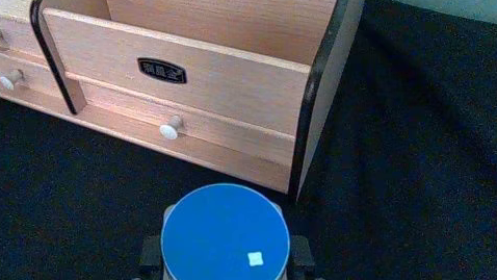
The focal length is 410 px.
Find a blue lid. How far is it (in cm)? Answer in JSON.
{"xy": [237, 262], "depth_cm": 12.9}
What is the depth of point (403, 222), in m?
0.227
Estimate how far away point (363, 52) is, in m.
0.324
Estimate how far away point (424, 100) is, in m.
0.283
